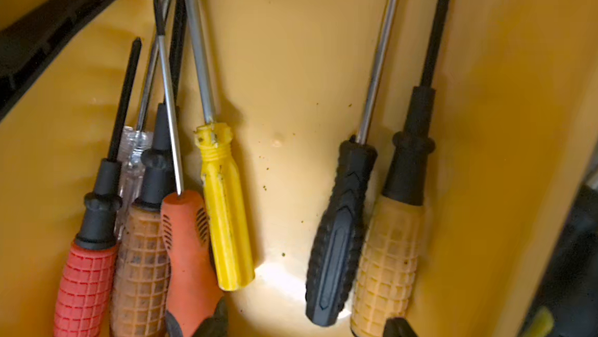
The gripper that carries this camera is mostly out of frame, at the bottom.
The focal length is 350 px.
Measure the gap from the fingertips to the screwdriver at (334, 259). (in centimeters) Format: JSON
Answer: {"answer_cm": 5}
